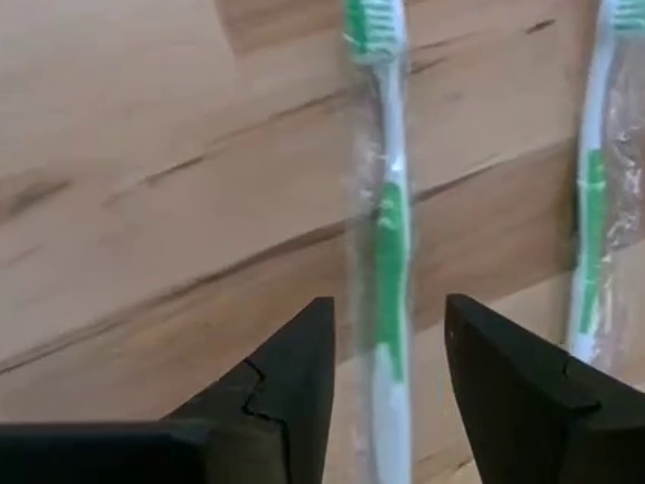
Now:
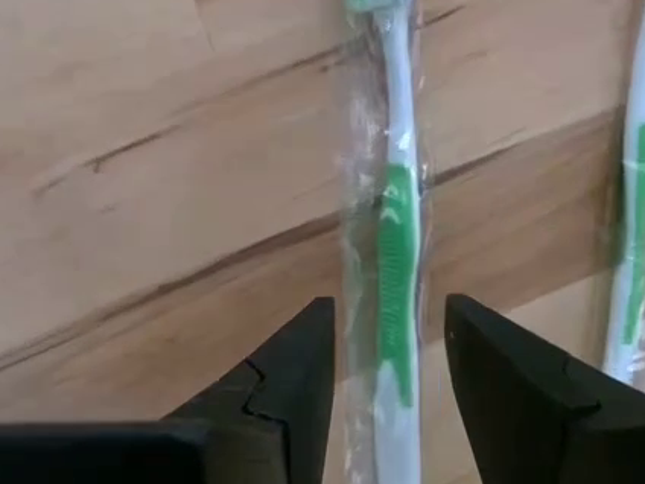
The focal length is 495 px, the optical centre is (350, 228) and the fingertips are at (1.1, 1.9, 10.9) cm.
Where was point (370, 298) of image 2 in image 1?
[369, 292]
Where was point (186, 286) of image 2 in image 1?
[220, 280]
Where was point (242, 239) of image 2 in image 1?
[264, 242]
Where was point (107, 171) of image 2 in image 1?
[159, 187]
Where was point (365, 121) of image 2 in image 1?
[365, 148]
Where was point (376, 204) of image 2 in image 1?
[374, 215]
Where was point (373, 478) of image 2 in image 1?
[370, 443]
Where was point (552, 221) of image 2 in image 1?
[521, 230]
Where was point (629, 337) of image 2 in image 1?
[585, 327]
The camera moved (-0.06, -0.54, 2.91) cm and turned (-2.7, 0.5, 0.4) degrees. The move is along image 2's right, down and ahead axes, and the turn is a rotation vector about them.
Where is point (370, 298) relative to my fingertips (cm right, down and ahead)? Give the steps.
Match in image 1: (369, 292)
Lens distortion: small
Corrected for the turn = (369, 292) rotated by (2.7, -0.5, -0.4) degrees = (365, 268)
Parallax in y = 268 - 298 = -30 px
Pixels from centre = 268 - 228 = 40 px
Depth = (focal length · move down - pixels from centre · move ahead) / parallax = (495 · (-0.54) - 40 · 2.91) / (-30) = (-267.3 - 116.4) / (-30) = -383.7 / (-30) = 12.8 cm
Right of the camera = (x - centre x) · depth / focal length = (370 - 350) · 12.8 / 495 = 0.5 cm
Down from the camera = (y - centre y) · depth / focal length = (298 - 228) · 12.8 / 495 = 1.8 cm
From the fingertips = (right, down, depth) - fingertips = (0.5, 1.8, 12.8) - (1.1, 1.9, 10.9) = (-0.6, -0.1, 1.9) cm
Would closing now pinch that exact spot? no
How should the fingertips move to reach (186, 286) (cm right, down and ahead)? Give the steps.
Match in image 1: (220, 280)
Lens distortion: small
Corrected for the turn = (220, 280) rotated by (2.7, -0.5, -0.4) degrees = (216, 258)
Parallax in x = 216 - 186 = 30 px
Pixels from centre = 216 - 350 = -134 px
Depth = (focal length · move right - pixels from centre · move ahead) / parallax = (495 · (-0.06) - (-134) · 2.91) / 30 = (-29.7 - (-389.94)) / 30 = 360.24 / 30 = 12.0 cm
Right of the camera = (x - centre x) · depth / focal length = (186 - 350) · 12.0 / 495 = -4.0 cm
Down from the camera = (y - centre y) · depth / focal length = (286 - 228) · 12.0 / 495 = 1.4 cm
From the fingertips = (right, down, depth) - fingertips = (-4.0, 1.4, 12.0) - (1.1, 1.9, 10.9) = (-5.1, -0.5, 1.1) cm
Would closing now pinch that exact spot? no
